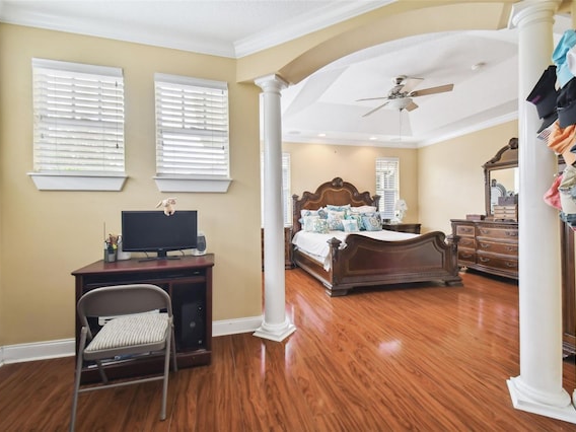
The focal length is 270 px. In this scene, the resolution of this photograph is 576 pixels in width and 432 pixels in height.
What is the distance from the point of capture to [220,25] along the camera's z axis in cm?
225

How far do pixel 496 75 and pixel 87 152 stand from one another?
15.8 ft

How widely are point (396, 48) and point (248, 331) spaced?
3.07 metres

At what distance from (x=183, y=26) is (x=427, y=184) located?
5792mm

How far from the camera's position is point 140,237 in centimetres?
221

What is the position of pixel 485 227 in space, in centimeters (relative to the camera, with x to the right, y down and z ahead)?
(322, 19, 442)

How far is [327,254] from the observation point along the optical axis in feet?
12.6

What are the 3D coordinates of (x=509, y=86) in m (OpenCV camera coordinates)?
(3.06, -1.78, 3.73)

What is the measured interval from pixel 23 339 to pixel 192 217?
1.57m

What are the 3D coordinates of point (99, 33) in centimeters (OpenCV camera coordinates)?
(-152, -147, 226)

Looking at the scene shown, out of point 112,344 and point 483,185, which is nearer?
point 112,344

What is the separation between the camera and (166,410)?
63.5 inches

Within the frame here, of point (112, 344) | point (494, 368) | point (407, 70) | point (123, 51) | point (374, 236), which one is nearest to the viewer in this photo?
point (112, 344)

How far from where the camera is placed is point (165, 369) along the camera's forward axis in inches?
61.2

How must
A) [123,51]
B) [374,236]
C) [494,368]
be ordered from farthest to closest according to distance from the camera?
1. [374,236]
2. [123,51]
3. [494,368]

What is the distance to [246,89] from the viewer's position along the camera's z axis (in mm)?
2616

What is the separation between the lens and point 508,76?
358 cm

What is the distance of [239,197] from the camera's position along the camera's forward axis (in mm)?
2607

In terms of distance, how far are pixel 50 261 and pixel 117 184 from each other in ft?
2.57

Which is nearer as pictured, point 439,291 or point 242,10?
point 242,10

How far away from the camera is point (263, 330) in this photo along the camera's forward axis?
2551 millimetres

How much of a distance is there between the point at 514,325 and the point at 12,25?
499cm
